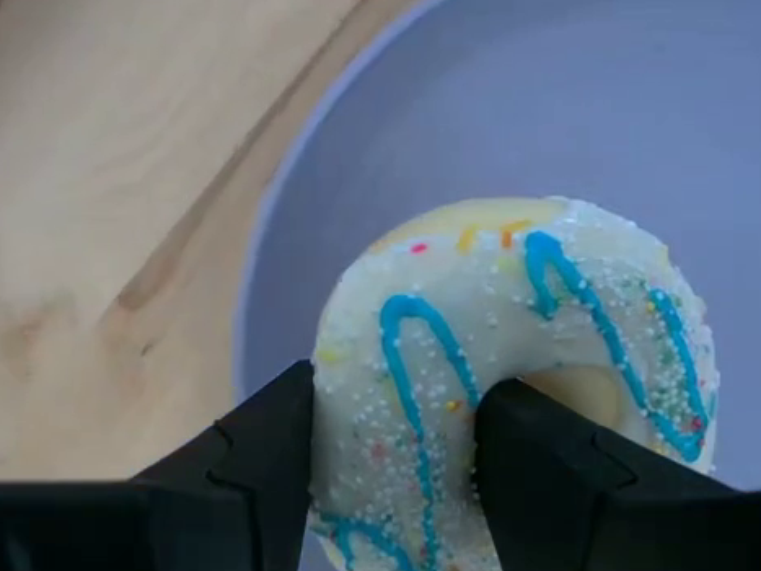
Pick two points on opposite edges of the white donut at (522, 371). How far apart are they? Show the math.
True size ≈ 6.9 cm
Edge pixels: (315, 389), (717, 389)
Size in the image = 717 − 315 = 402 px
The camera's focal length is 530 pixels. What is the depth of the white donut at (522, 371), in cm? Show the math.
Distance = focal length × true size ÷ size in the image = 530 × 6.9 ÷ 402 = 9.1 cm
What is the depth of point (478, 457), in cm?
9.4
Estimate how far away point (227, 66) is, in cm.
14.8
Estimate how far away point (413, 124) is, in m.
0.121
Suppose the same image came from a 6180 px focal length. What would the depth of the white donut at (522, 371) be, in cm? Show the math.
Distance = focal length × true size ÷ size in the image = 6180 × 6.9 ÷ 402 = 106.1 cm
